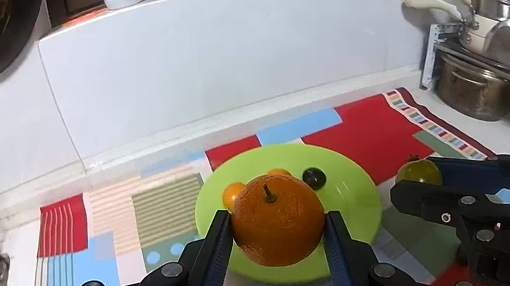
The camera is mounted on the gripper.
<question>Width of the large orange at pixel [276, 202] please. Answer in m.</question>
<answer>0.038</answer>
<question>Farther one, the lime-green plate at pixel [348, 202] or the rack at pixel [430, 58]?</question>
<answer>rack</answer>
<question>Which has the larger depth value, the tomato at pixel [417, 171] or the large orange at pixel [276, 202]?</question>
<answer>tomato</answer>
